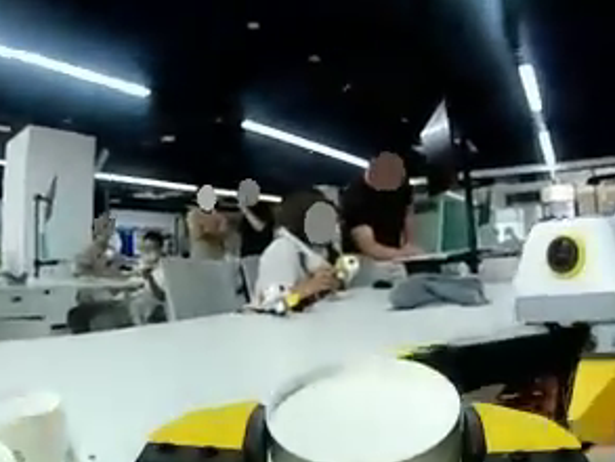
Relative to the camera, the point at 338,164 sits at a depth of 19.3 feet.
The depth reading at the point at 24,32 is 9.0 feet.
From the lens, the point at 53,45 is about 9.9 feet away.
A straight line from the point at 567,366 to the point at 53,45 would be 12.9 feet long.
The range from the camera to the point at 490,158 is 16.8 feet.
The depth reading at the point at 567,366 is 0.7 feet.
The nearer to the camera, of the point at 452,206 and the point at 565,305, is the point at 565,305.
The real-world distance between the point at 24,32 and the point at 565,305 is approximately 12.6 feet.
